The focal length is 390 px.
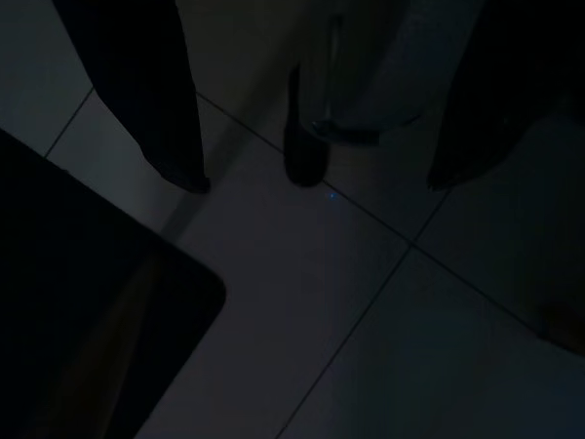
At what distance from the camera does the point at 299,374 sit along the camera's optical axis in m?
0.646

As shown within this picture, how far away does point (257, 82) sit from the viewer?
62.0 centimetres

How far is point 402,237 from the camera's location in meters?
0.641

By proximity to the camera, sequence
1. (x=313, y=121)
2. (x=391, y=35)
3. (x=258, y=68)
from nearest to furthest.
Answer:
(x=391, y=35) < (x=313, y=121) < (x=258, y=68)

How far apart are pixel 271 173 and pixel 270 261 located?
145 millimetres

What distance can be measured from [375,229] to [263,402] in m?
0.349

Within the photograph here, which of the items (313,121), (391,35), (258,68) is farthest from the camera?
(258,68)

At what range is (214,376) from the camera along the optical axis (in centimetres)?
64.1

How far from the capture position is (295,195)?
632 mm

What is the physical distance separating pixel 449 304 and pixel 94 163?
0.633 meters

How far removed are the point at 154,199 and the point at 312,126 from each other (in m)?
0.377

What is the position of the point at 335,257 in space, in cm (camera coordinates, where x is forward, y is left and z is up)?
(63.8, -7.1, -6.2)

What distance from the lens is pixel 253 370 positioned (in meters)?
0.642

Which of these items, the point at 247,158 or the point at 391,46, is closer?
the point at 391,46

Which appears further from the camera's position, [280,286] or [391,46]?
[280,286]

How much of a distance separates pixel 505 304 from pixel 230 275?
465 millimetres

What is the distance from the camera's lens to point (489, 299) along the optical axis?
648 millimetres

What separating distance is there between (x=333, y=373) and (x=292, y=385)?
7.3 cm

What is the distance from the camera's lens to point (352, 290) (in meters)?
0.641

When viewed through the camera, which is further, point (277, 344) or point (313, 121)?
point (277, 344)

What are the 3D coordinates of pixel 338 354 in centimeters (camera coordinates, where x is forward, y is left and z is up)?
(64.6, -7.8, -22.8)

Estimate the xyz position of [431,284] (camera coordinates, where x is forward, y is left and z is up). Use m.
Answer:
(0.644, -0.231, -0.109)

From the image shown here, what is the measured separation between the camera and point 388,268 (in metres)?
0.642
